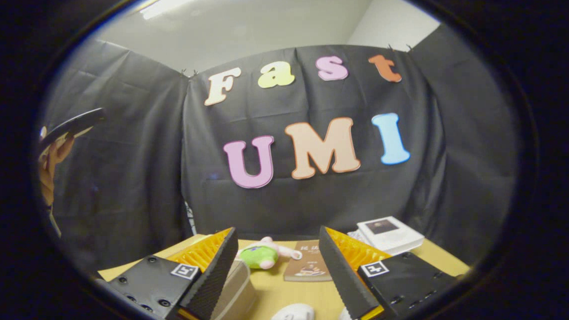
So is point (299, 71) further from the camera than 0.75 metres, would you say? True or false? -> true
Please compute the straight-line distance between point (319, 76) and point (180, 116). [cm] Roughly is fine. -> 104 centimetres
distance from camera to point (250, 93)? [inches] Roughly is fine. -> 40 inches
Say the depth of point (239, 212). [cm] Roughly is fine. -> 90 centimetres
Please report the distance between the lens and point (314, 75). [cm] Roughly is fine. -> 93 centimetres
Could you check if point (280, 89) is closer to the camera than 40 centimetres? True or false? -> false
